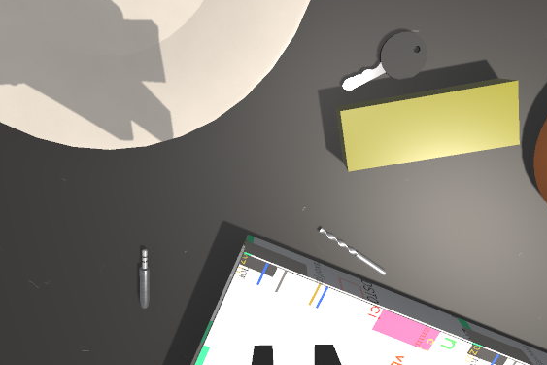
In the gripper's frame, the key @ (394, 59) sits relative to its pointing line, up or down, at 0.10 m up.
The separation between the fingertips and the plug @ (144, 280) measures 0.17 m.
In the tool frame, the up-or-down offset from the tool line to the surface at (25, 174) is 0.03 m up.
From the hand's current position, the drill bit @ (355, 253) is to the right.
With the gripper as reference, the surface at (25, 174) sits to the left.
